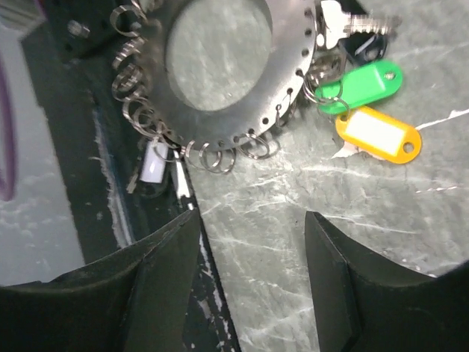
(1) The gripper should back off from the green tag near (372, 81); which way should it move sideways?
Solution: left
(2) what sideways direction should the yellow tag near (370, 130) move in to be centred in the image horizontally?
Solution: left
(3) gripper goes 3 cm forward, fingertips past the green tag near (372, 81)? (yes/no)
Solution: No
